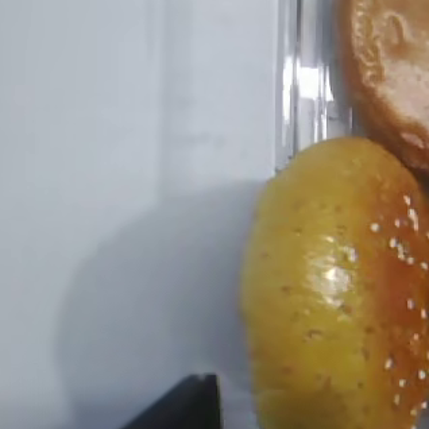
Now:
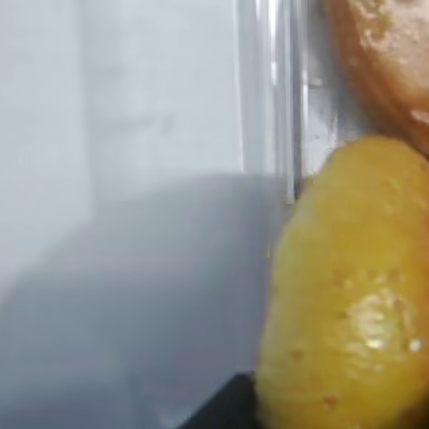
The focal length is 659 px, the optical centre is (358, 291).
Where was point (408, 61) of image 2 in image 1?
[399, 96]
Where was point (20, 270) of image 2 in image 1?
[101, 243]
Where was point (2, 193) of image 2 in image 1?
[94, 185]
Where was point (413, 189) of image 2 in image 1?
[376, 163]
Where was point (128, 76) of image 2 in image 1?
[193, 106]
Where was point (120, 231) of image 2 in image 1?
[177, 219]
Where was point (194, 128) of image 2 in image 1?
[238, 146]
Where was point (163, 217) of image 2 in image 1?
[210, 212]
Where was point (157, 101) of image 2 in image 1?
[212, 125]
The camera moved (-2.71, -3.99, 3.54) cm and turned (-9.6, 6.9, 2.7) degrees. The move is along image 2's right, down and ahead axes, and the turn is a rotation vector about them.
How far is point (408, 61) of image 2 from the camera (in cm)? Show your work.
Match in image 1: (399, 96)
Lens distortion: small
Corrected for the turn = (399, 96) rotated by (9.6, -6.9, -2.7) degrees = (307, -32)
Shift in x = 307 - 408 = -101 px
Pixels from centre = 307 - 358 = -51 px
Depth = (focal length × move right - pixels from centre × move ahead) / shift = (659 × (-2.71) - (-51) × 3.54) / (-101) = (-1785.89 - (-180.54)) / (-101) = -1605.35 / (-101) = 15.9 cm
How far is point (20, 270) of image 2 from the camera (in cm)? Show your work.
Match in image 1: (101, 243)
Lens distortion: small
Corrected for the turn = (101, 243) rotated by (9.6, -6.9, -2.7) degrees = (-9, 139)
Shift in y = 139 - 270 = -131 px
Pixels from centre = 139 - 291 = -152 px
Depth = (focal length × move down - pixels from centre × move ahead) / shift = (659 × (-3.99) - (-152) × 3.54) / (-131) = (-2629.41 - (-538.08)) / (-131) = -2091.33 / (-131) = 16.0 cm
